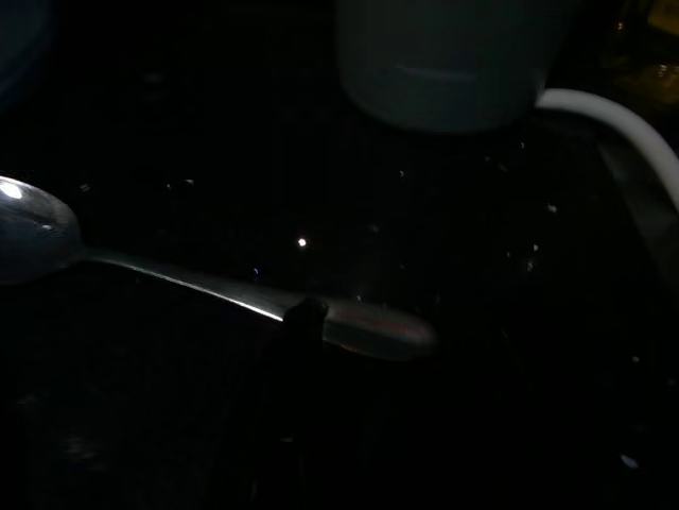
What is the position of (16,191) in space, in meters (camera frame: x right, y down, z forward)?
(-0.115, -0.020, 0.149)

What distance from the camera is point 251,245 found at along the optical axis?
0.154 meters

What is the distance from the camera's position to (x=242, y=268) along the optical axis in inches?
5.68

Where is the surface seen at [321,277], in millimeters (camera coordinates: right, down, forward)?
(-7, 9, 140)

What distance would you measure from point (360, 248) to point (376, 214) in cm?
2.6

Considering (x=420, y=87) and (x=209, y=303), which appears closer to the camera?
(x=209, y=303)

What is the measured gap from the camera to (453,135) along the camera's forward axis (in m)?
0.210

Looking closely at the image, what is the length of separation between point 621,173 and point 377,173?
0.123 metres

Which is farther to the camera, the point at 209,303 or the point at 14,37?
the point at 14,37

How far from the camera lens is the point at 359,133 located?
20.7 cm

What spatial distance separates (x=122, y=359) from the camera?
0.125 m

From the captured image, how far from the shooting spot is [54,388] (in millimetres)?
120

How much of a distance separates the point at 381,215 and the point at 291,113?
0.077 metres

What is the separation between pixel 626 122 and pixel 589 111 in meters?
0.020

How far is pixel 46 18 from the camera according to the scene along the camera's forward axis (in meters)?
0.211

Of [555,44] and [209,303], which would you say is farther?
[555,44]

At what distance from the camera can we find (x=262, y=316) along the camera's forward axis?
0.442 ft

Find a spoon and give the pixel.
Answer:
(213, 290)
